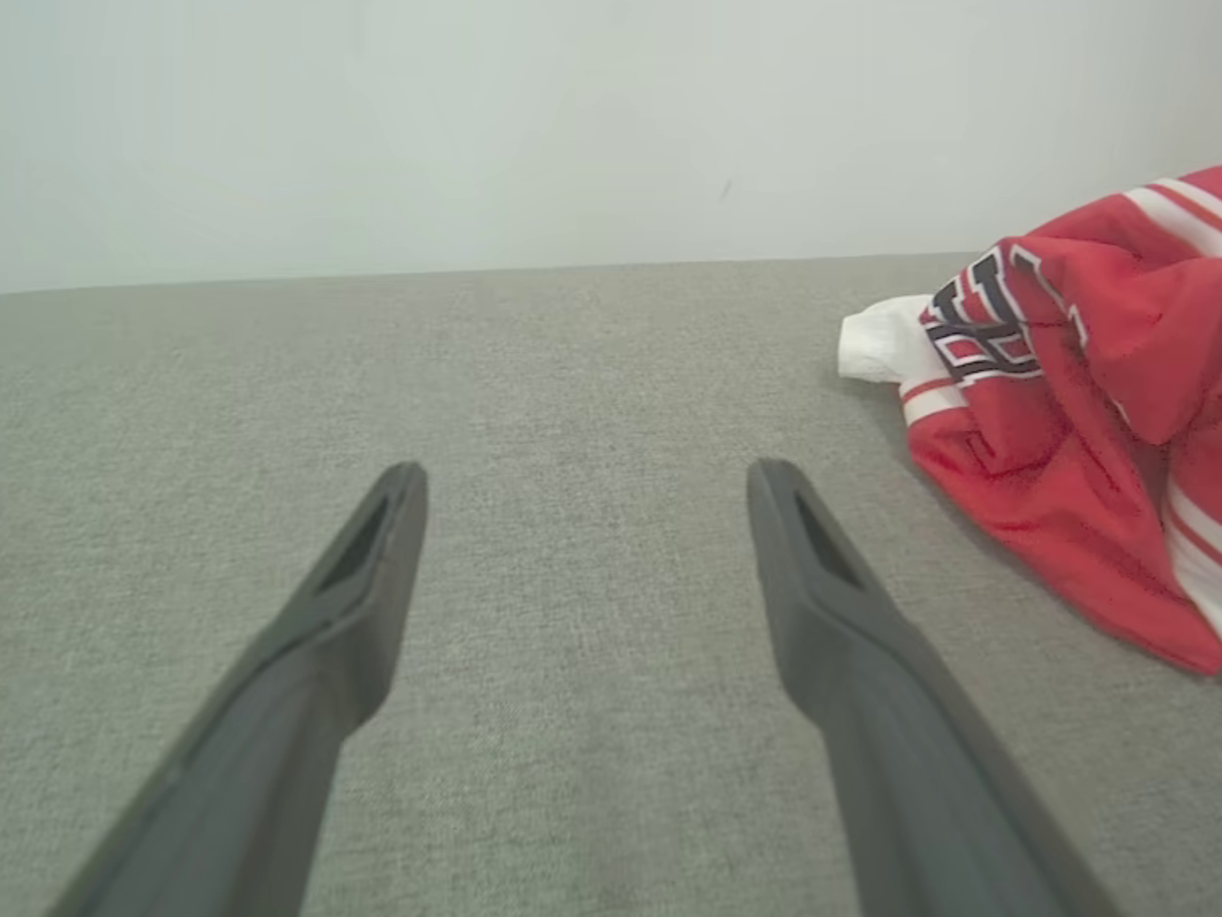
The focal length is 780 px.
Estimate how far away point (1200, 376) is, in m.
0.210
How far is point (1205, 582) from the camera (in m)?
0.223
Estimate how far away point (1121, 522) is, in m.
0.230
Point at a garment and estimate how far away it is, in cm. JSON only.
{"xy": [1175, 414], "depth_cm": 21.6}
